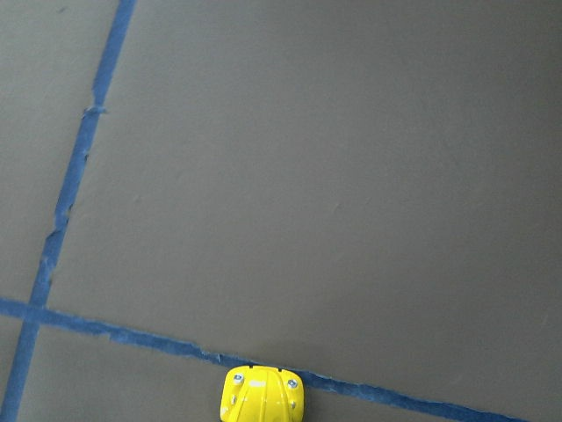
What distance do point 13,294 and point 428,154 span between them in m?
0.276

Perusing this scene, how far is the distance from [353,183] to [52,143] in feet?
0.632

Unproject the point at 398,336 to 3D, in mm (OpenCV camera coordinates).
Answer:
(75, 79, 262)

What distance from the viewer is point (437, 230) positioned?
268 millimetres

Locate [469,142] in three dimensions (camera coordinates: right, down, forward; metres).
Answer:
(0.126, -0.047, 0.273)

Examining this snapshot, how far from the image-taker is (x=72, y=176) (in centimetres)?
25.5

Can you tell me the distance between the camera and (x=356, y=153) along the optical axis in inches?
10.54

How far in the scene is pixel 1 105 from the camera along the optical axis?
0.839ft

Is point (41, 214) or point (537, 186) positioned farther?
point (537, 186)

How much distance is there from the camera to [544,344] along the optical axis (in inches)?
10.51

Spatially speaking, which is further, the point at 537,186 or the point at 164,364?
the point at 537,186

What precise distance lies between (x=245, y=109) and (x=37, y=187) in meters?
0.139

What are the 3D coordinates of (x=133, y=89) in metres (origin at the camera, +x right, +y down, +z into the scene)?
(-0.095, -0.080, 0.262)

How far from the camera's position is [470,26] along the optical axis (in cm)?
27.9

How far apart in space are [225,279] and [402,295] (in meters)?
0.114

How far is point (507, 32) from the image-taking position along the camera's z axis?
11.02 inches

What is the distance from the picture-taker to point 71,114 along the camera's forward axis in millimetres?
258

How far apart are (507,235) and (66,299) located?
0.286 m

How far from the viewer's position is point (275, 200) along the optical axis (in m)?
0.263

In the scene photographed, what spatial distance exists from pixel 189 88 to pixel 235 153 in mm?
52
